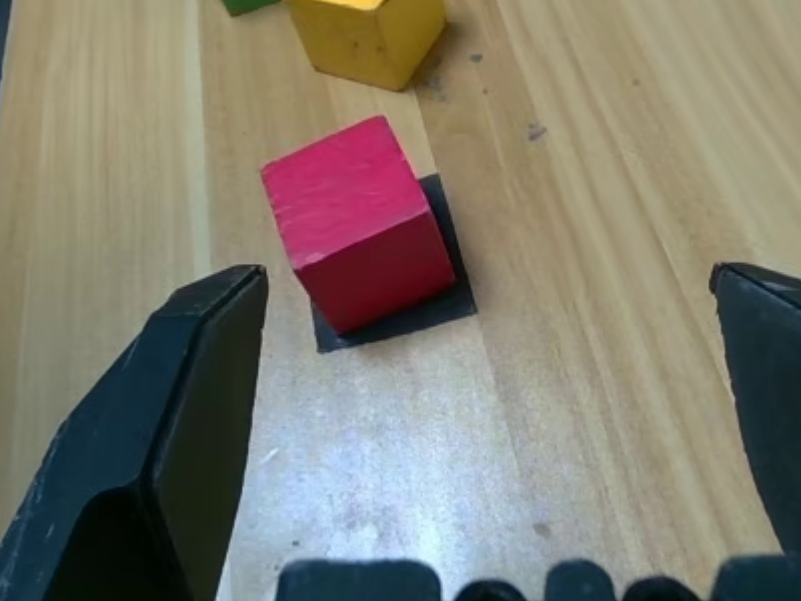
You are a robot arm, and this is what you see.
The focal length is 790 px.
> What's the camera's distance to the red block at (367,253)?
About 21.8 centimetres.
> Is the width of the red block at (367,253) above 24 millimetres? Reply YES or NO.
YES
